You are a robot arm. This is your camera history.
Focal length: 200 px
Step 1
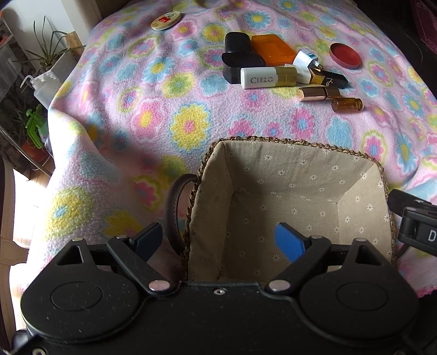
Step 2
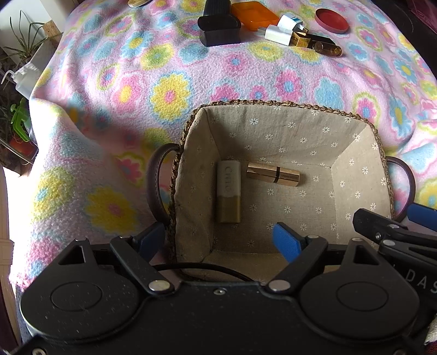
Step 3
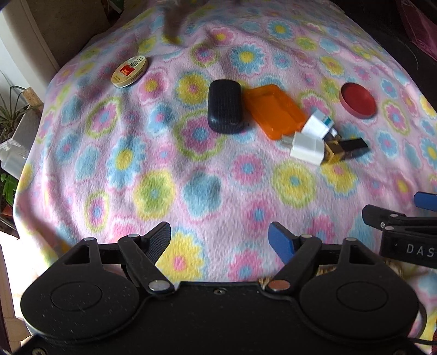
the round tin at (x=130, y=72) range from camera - 29.1 cm
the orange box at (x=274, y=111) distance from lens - 25.0 cm
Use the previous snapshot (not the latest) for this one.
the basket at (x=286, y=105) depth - 21.1 cm
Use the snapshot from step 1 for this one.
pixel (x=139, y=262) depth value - 7.2 cm
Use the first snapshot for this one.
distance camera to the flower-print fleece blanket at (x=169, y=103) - 26.6 cm
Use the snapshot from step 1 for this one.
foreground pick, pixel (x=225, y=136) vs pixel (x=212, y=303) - pixel (x=212, y=303)
